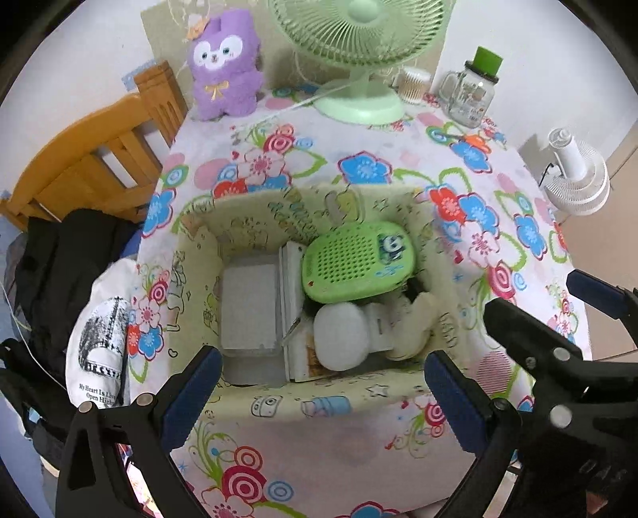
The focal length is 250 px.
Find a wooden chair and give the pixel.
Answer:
(96, 167)

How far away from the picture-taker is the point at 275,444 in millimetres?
197

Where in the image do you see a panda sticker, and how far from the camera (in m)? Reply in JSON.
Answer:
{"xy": [392, 248], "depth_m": 0.186}

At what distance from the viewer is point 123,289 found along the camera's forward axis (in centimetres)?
39.7

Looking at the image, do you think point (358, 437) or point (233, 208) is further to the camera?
point (358, 437)

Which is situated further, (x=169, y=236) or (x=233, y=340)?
(x=169, y=236)

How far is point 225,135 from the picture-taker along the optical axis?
0.34m

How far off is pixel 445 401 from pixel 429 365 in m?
0.02

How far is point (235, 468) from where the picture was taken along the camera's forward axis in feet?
0.61

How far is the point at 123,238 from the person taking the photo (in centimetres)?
58.8

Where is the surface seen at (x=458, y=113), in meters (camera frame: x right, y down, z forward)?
(0.278, -0.333, 0.353)

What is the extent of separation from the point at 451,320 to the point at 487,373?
5.95 inches

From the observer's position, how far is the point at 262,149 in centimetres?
32.6

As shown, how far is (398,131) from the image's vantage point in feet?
1.14

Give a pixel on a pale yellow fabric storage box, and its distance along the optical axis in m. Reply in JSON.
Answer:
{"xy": [319, 395], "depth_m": 0.138}

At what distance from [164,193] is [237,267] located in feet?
0.70

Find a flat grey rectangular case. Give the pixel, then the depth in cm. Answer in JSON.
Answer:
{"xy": [249, 303], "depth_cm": 20.7}

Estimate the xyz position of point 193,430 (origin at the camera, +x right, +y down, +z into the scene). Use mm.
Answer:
(-136, 162, 197)

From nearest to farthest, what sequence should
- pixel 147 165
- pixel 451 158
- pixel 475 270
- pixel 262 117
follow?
pixel 475 270, pixel 451 158, pixel 262 117, pixel 147 165

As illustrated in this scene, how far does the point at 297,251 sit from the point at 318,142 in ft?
0.70

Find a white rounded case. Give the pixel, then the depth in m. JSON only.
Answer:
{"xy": [339, 337], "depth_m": 0.179}

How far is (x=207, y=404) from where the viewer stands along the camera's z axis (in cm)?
12.5
